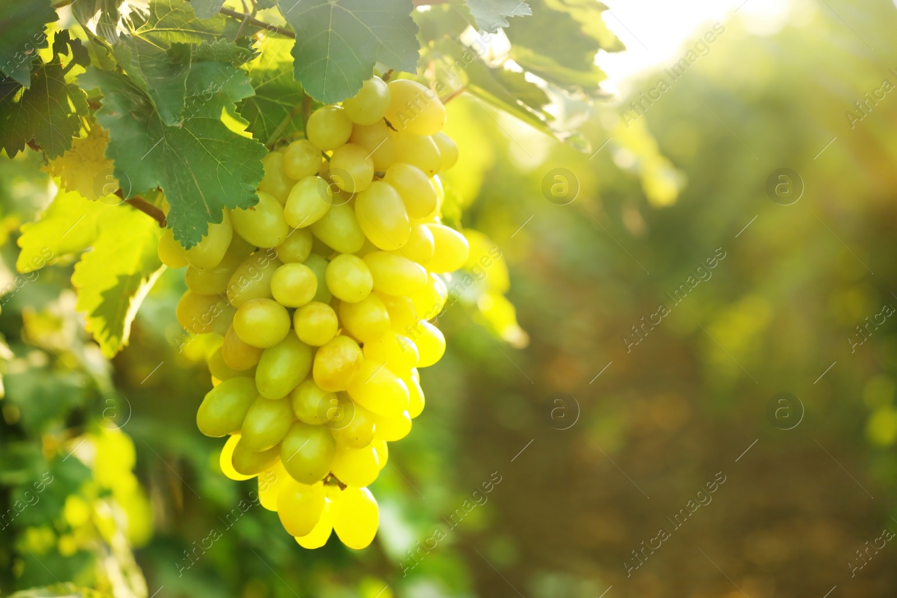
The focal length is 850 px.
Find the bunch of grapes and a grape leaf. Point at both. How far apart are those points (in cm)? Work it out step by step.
Bunch of grapes: at (327, 306), depth ≈ 33.0 cm
Grape leaf: at (183, 149), depth ≈ 30.3 cm
Difference across the image ≈ 7.4 cm
Depth difference = 33.0 − 30.3 = 2.7 cm
Total distance = √(difference across the image² + depth difference²) = √(7.4² + 2.7²) = 7.9 cm
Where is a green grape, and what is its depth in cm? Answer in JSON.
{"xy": [383, 216], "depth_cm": 33.3}
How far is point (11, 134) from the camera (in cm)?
31.5
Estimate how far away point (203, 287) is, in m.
0.336
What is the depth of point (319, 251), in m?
0.349
